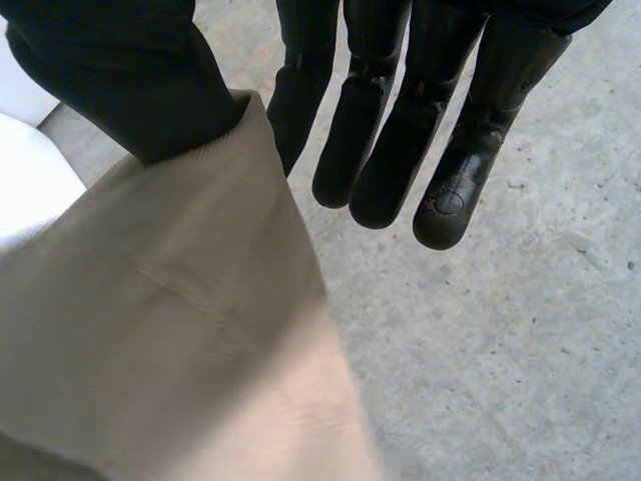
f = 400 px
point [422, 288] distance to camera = 62 centimetres.
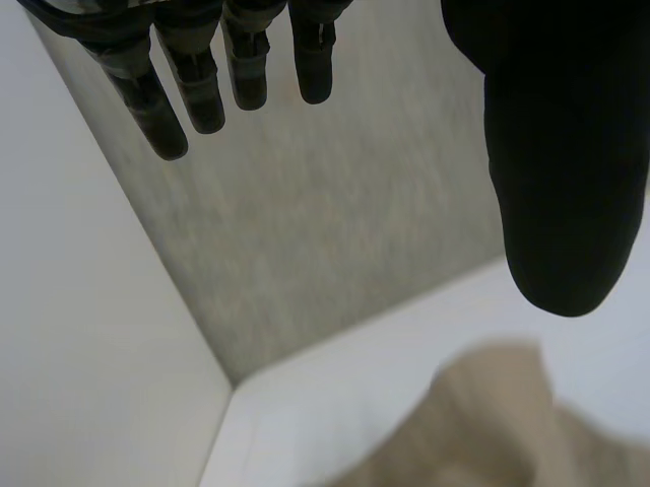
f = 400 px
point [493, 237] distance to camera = 69 centimetres.
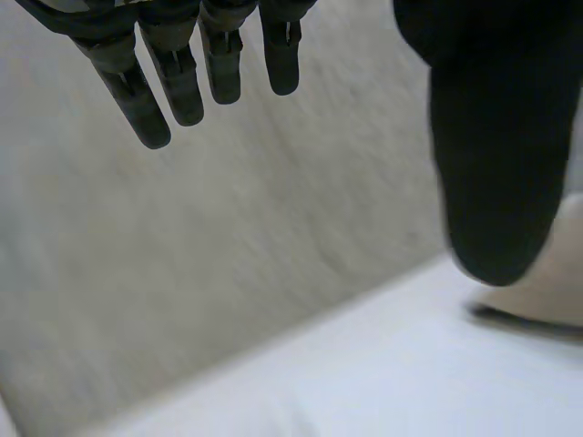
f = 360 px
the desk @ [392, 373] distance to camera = 50 centimetres.
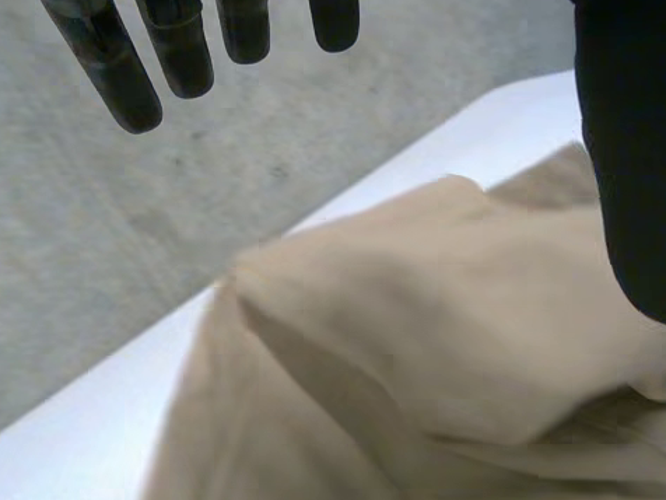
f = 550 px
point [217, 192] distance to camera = 71 centimetres.
